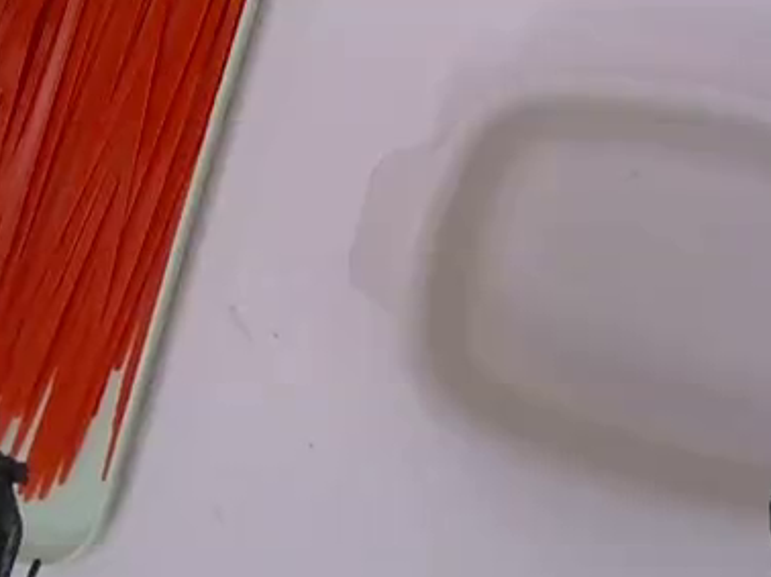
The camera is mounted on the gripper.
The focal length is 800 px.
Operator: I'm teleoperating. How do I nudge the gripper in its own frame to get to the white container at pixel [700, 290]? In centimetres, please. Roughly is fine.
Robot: Right: 12 centimetres; down: 10 centimetres; forward: 19 centimetres
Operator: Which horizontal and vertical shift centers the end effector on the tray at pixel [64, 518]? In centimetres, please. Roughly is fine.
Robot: Left: 15 centimetres; down: 21 centimetres
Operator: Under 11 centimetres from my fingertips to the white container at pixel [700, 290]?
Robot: No
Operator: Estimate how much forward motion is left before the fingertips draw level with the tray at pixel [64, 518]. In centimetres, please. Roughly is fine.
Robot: Roughly 19 centimetres
